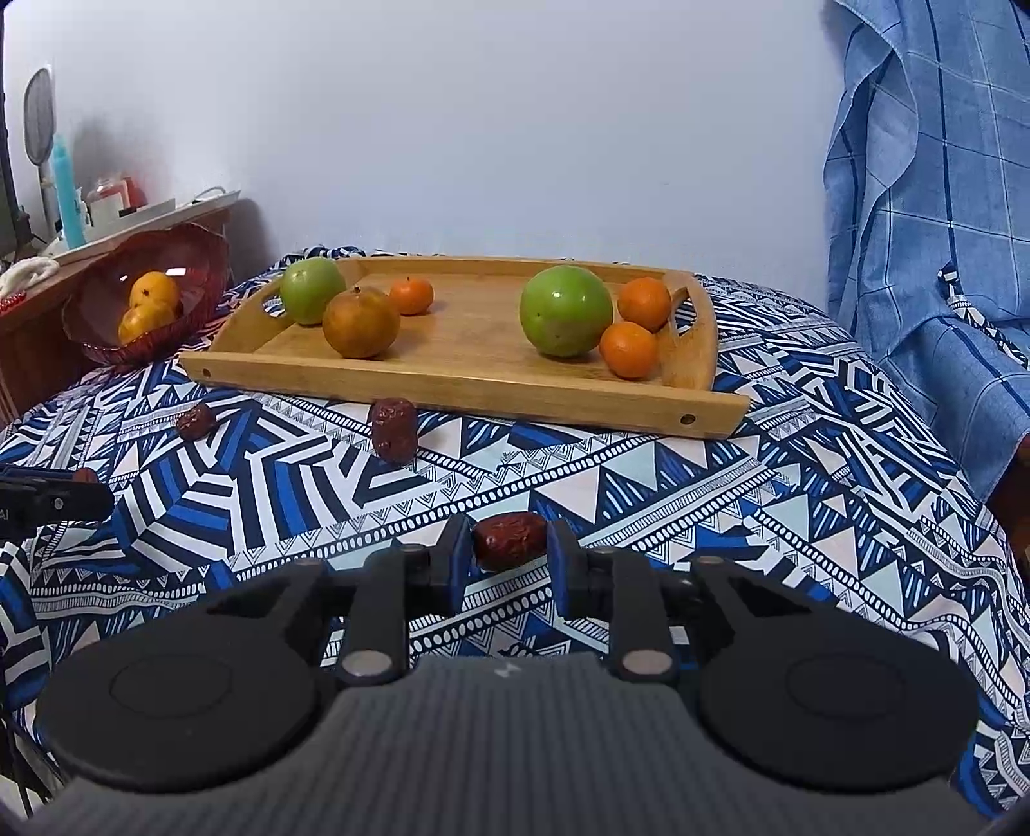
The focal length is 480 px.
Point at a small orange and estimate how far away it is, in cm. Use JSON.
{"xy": [645, 303], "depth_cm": 33.1}
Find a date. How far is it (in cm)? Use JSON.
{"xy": [506, 541], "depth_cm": 14.4}
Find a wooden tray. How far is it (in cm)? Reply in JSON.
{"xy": [467, 355], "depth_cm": 31.6}
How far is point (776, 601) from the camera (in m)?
0.071
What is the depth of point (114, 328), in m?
0.405
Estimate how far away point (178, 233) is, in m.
0.466
